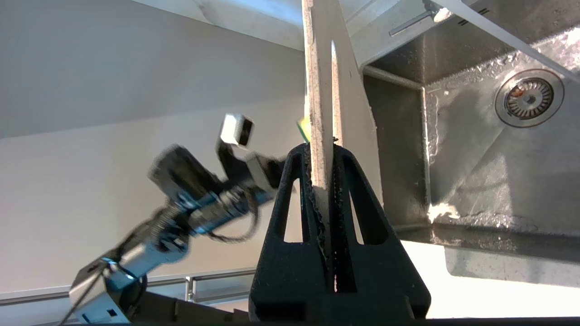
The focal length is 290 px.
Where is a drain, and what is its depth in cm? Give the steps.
Pixel: (530, 94)
Edge pixels: (524, 71), (533, 125)
Span in pixels = sqrt((533 - 524)**2 + (125 - 71)**2) = 55 px
Physical span ~ 11.2 cm
Distance from the camera = focal length * physical span / span in pixels = 290 * 11.2 / 55 = 59.1 cm
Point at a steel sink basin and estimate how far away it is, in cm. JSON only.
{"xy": [478, 128], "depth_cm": 65.2}
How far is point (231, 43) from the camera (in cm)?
72.1
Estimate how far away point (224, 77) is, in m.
0.706
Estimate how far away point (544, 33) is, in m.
0.540
